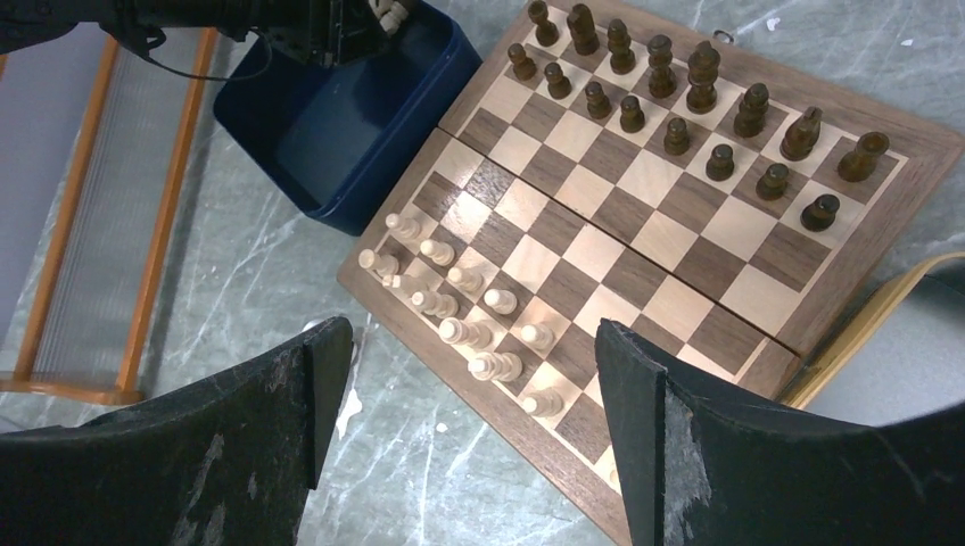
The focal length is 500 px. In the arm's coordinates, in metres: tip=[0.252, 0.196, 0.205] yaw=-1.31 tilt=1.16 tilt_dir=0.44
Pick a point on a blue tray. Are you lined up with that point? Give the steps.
Blue tray: pixel (332, 125)
Going straight down, the gripper lands at: (585, 366)
Gap right in the image ≈ -0.227 m
Gap up in the image ≈ 0.224 m
Image right, in the arm's axes = (cos(yaw), sin(yaw)) = (cos(-1.31), sin(-1.31)) = (0.258, -0.966)
Image up, in the arm's axes = (-sin(yaw), cos(yaw)) = (0.966, 0.258)
Move = gap right * image right + gap up * image up = -0.227 * (0.258, -0.966) + 0.224 * (0.966, 0.258) = (0.158, 0.277) m
New position = tip + move = (0.252, 0.196) + (0.158, 0.277) = (0.410, 0.473) m
Length of the move = sqrt(0.158^2 + 0.277^2) = 0.319 m
Lined up (within 0.02 m)? 0.319 >= 0.02, so no
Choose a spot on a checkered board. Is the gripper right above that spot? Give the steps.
Checkered board: pixel (728, 239)
Going straight down, the gripper lands at: (585, 366)
Gap right in the image ≈ 0.088 m
Gap up in the image ≈ 0.072 m
Image right, in the arm's axes = (cos(yaw), sin(yaw)) = (cos(-1.31), sin(-1.31)) = (0.258, -0.966)
Image up, in the arm's axes = (-sin(yaw), cos(yaw)) = (0.966, 0.258)
Move = gap right * image right + gap up * image up = 0.088 * (0.258, -0.966) + 0.072 * (0.966, 0.258) = (0.092, -0.066) m
New position = tip + move = (0.252, 0.196) + (0.092, -0.066) = (0.344, 0.130) m
Length of the move = sqrt(0.092^2 + (-0.066)^2) = 0.113 m
Lined up (within 0.02 m)? 0.113 >= 0.02, so no
